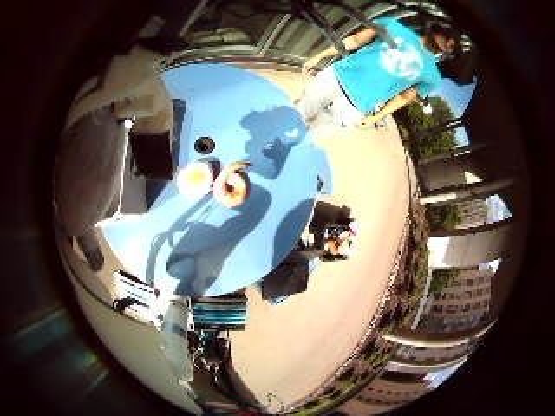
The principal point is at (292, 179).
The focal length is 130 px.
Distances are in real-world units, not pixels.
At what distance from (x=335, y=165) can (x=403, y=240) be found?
4.234 m

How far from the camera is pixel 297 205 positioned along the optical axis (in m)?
0.581

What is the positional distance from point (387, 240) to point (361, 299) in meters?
1.630

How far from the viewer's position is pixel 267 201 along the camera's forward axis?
509 mm

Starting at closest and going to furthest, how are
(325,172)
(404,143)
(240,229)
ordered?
(240,229)
(325,172)
(404,143)

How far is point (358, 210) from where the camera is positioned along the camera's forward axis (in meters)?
2.098

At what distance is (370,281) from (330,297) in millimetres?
1351

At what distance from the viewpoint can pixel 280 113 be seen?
60.2cm

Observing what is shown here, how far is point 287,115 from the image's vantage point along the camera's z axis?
24.52 inches

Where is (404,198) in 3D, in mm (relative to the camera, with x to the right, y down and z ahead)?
(4654, 274, 4231)

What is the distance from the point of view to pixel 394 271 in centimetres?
291.3

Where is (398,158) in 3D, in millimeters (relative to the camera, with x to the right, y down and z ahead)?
(4568, -1410, 4466)

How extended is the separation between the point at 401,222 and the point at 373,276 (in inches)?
101.65

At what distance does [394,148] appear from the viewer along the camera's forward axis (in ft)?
14.534

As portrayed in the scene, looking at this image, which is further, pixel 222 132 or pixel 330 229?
pixel 330 229

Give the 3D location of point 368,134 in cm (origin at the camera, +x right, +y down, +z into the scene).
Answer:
(209.6, -154.4, 301.4)

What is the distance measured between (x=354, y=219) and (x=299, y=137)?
1.448 meters

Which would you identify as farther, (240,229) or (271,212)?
(271,212)

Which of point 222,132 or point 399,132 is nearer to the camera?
point 222,132

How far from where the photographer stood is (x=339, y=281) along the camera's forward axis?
5.348 feet

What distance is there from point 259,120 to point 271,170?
0.792 feet

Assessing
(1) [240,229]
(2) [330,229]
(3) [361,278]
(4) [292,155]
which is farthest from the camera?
(3) [361,278]

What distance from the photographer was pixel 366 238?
2.167 metres
